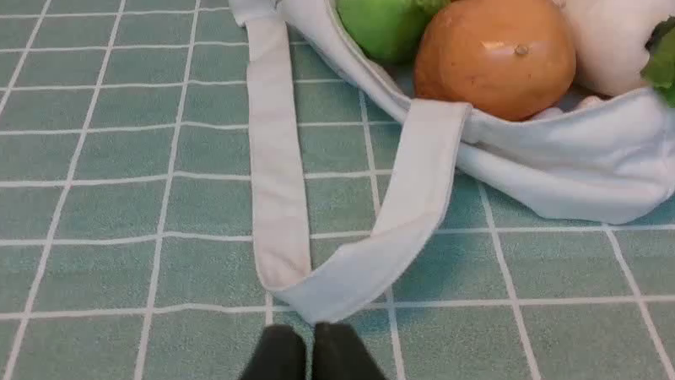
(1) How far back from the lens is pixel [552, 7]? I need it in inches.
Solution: 12.0 in
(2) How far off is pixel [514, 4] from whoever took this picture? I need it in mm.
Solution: 302 mm
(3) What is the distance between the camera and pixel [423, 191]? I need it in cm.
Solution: 27.3 cm
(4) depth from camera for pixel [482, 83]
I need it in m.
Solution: 0.299 m
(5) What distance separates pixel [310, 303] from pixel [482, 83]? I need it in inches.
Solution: 4.3 in
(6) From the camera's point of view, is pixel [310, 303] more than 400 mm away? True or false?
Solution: false
